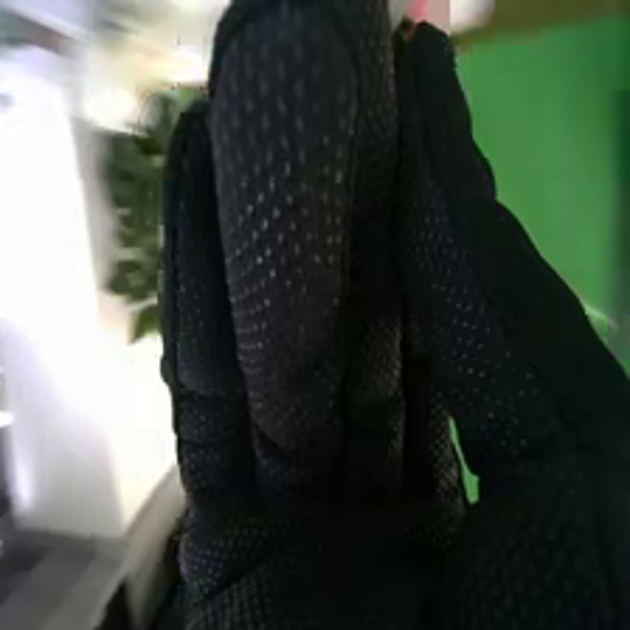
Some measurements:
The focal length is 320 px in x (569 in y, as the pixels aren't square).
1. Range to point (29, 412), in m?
2.609 metres
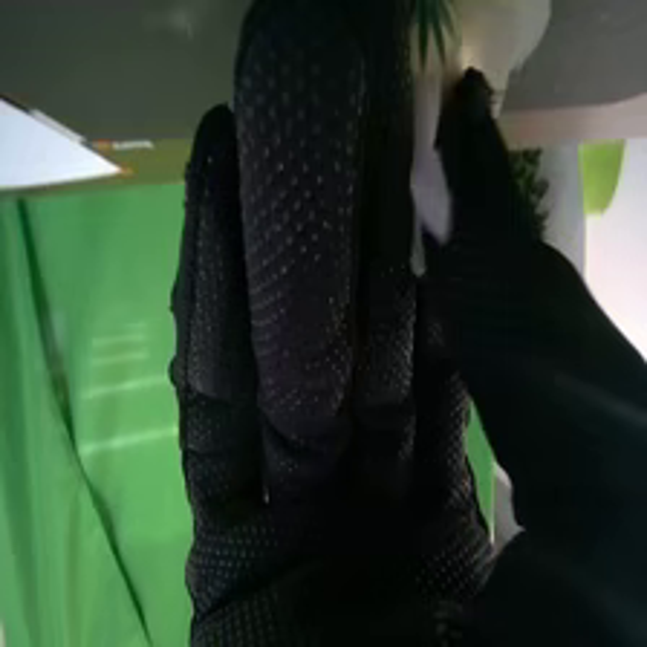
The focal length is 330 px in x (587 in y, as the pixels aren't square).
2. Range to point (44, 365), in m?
1.053 metres
